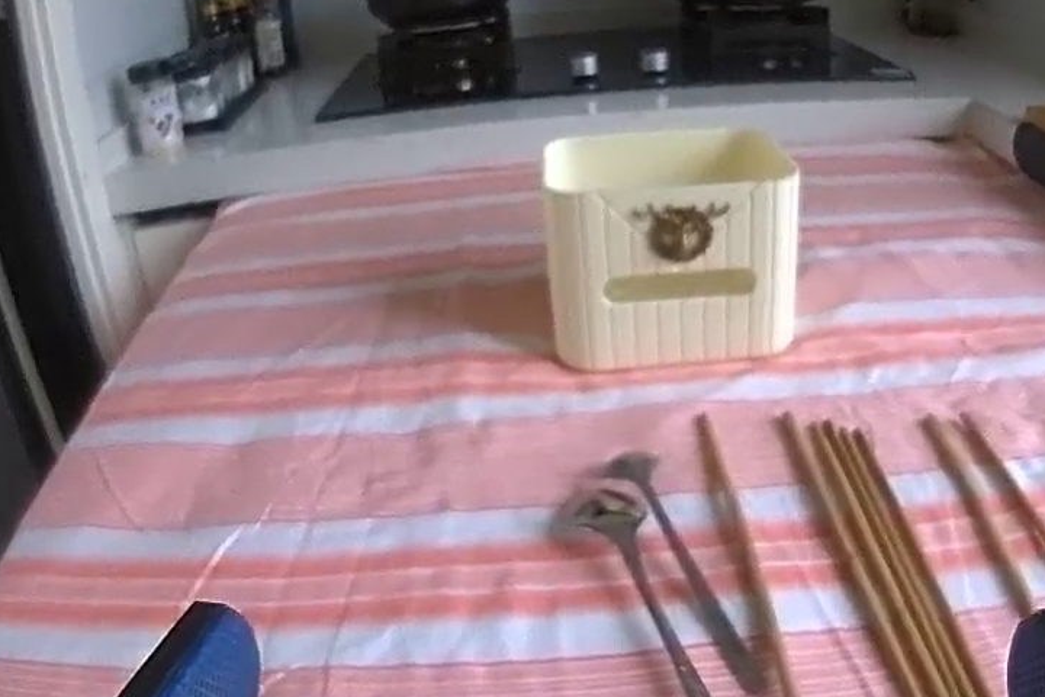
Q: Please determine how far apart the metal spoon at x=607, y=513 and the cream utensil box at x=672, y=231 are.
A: I'd say 18.3 centimetres.
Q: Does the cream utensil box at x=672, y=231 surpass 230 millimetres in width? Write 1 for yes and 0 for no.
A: 0
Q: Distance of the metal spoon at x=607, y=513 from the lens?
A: Its depth is about 46.1 centimetres.
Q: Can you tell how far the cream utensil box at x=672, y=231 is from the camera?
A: Looks like 54.5 centimetres.
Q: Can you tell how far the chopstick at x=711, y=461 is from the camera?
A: Roughly 49.7 centimetres from the viewpoint.
